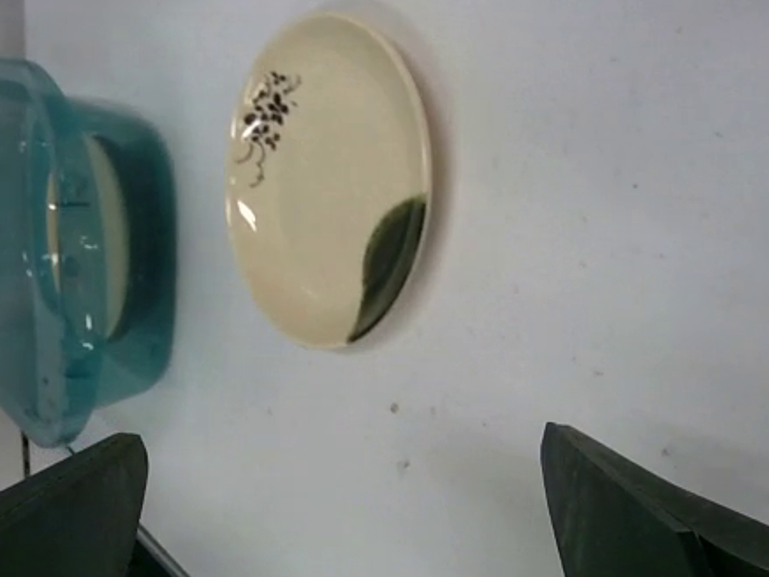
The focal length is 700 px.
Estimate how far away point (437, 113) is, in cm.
27.9
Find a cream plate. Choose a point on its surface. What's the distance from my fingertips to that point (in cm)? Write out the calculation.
Where the fingertips would meet: at (343, 445), depth ≈ 14.9 cm
Cream plate: at (331, 146), depth ≈ 32.7 cm
Ahead = object depth - fingertip depth = 32.7 - 14.9 = 17.8 cm
Right of the fingertips ≈ -1.2 cm
Down from the fingertips ≈ -11.7 cm
Distance = √(ahead² + right² + down²) = √(17.8² + (-1.2)² + (-11.7)²) = 21.3 cm
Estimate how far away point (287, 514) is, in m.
0.401
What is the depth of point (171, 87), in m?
0.441
